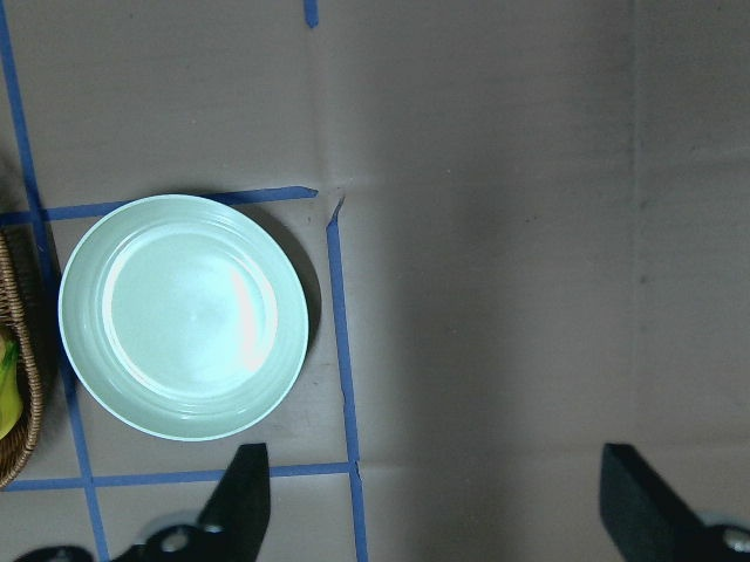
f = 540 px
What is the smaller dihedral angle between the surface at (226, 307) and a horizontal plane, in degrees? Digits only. 0
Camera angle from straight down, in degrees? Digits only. 9
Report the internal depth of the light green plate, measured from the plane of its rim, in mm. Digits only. 19
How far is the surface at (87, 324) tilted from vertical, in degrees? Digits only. 54
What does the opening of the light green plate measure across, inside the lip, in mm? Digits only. 187
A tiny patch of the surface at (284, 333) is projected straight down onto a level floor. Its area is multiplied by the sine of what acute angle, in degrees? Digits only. 67
